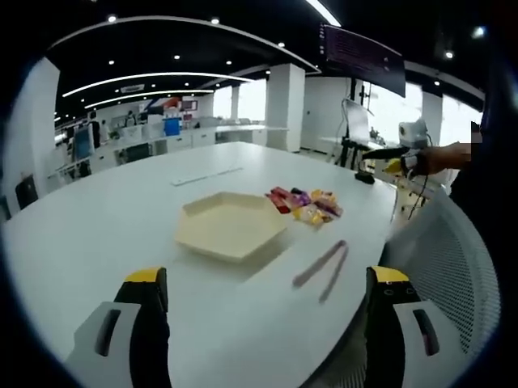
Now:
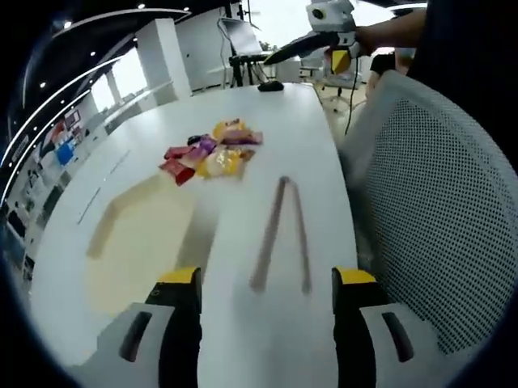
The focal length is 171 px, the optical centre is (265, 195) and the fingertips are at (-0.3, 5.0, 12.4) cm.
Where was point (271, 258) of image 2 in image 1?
[311, 276]
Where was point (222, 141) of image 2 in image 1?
[315, 202]
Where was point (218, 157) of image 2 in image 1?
[310, 210]
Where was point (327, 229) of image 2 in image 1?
[353, 278]
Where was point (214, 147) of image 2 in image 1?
[309, 203]
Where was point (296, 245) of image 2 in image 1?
[330, 277]
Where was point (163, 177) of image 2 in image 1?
[267, 202]
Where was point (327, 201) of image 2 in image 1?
[361, 264]
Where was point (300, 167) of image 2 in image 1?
[357, 240]
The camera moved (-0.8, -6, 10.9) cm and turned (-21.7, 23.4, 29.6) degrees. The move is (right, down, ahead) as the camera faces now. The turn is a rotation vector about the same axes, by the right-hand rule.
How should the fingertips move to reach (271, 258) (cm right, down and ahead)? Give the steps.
Same point in image 1: (311, 276)
Lens distortion: large, but it mostly cancels out here
With the camera's turn undone = (311, 276) rotated by (21.7, -23.4, -29.6) degrees = (256, 194)
Disparity in y = 194 - 258 = -64 px
Pixels from centre = 194 - 195 = -1 px
Depth = (focal length * move down - pixels from centre * move ahead) / disparity = (171 * (-6) - (-1) * 10.9) / (-64) = (-1026 - (-10.9)) / (-64) = -1015.1 / (-64) = 15.9 cm
Right of the camera: about 0.6 cm
Down from the camera: about 6.1 cm
Offset = (right, down, depth) - fingertips = (0.6, 6.1, 15.9) - (-0.3, 5.0, 12.4) = (0.9, 1.1, 3.5) cm
Would closing now pinch that exact spot? no
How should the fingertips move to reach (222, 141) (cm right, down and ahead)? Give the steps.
Same point in image 1: (315, 202)
Lens distortion: too large to triangulate
Depth by eye: about 29.9 cm
Right of the camera: about -7.9 cm
Down from the camera: about -10.2 cm
Offset = (right, down, depth) - fingertips = (-7.9, -10.2, 29.9) - (-0.3, 5.0, 12.4) = (-7.6, -15.2, 17.5) cm
Would closing now pinch that exact spot? no
